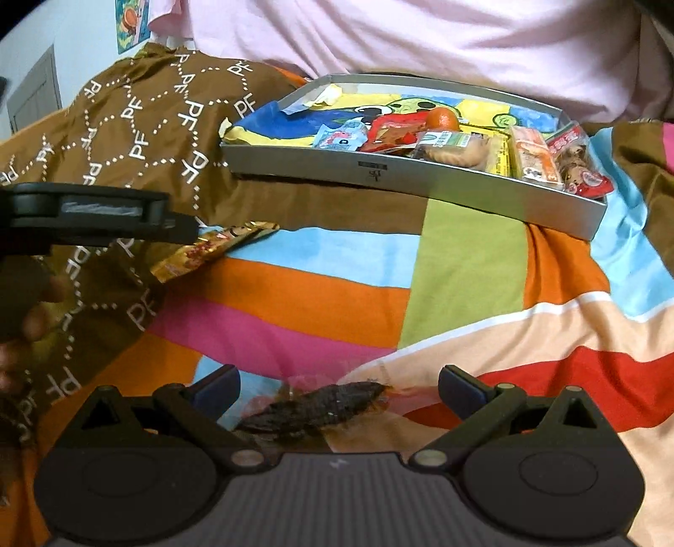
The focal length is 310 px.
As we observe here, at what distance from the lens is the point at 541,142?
215 mm

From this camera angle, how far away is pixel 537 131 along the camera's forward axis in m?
0.23

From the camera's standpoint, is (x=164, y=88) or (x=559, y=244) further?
(x=164, y=88)

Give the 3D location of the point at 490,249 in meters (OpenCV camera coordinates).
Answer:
(0.103, -0.029, 0.195)

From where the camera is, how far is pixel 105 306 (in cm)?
20.0

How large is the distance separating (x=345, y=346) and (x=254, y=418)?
0.238 ft

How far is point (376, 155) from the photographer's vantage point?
212 millimetres

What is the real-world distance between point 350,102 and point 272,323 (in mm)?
341

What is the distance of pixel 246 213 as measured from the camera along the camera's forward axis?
0.29 meters

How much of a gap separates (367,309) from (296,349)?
0.172 ft

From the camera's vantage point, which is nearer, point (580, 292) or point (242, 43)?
point (580, 292)

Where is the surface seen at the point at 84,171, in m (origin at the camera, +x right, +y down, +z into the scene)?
(-0.303, -0.144, 0.258)

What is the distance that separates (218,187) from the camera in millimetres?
289

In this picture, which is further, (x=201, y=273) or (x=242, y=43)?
(x=242, y=43)

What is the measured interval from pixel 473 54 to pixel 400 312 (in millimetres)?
367

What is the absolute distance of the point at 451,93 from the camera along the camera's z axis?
1.126 feet

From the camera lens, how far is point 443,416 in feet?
0.51
